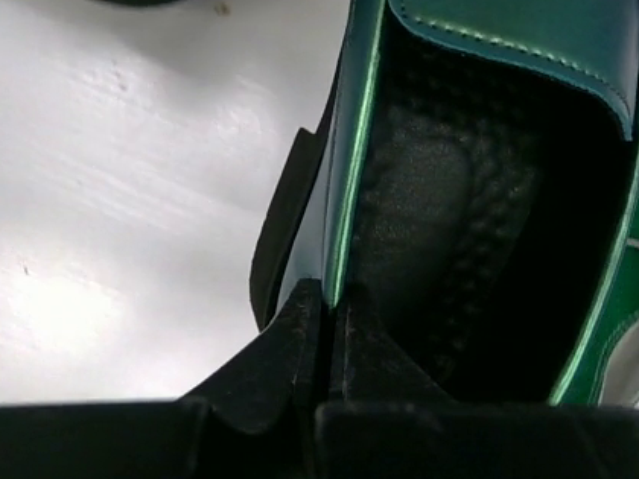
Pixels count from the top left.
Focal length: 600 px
Checking the spot at pixel (458,265) against the spot at pixel (554,28), the farther from the camera turns out to be the spot at pixel (458,265).
Of the spot at pixel (283,396) and the spot at pixel (350,222), the one farther from the camera is the spot at pixel (350,222).
The scene depth at the spot at pixel (218,282) is 340 mm.
The depth of the spot at pixel (111,393) exceeds that of the spot at pixel (489,298) by 174 mm.
The vector from the spot at pixel (554,28) to the spot at pixel (489,298) has a length of 79 mm.
The spot at pixel (350,222) and the spot at pixel (218,282) are 233 mm apart.
